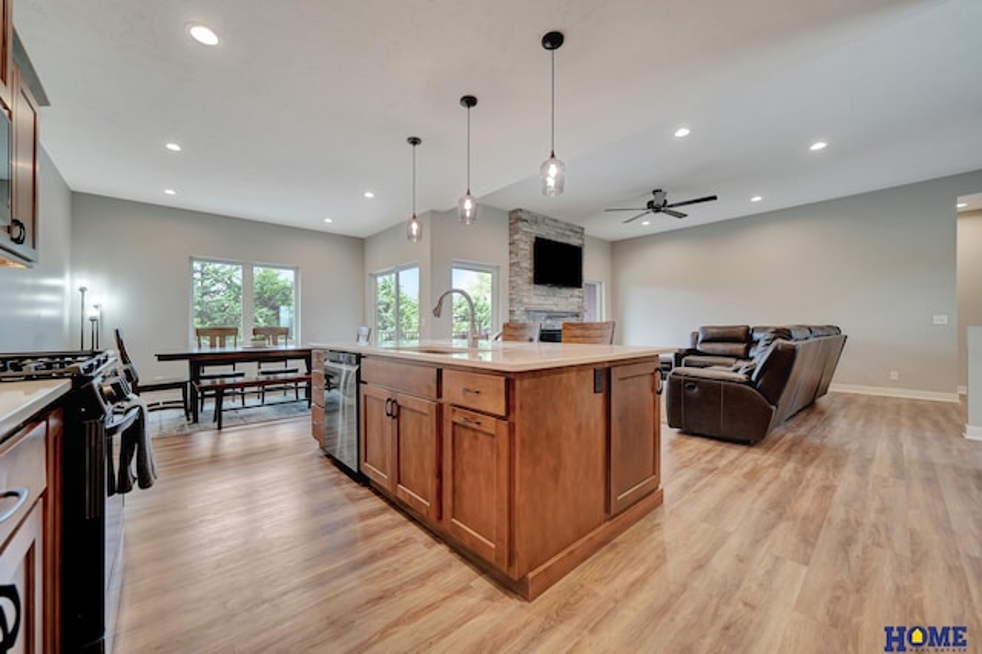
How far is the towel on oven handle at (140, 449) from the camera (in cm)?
142.7
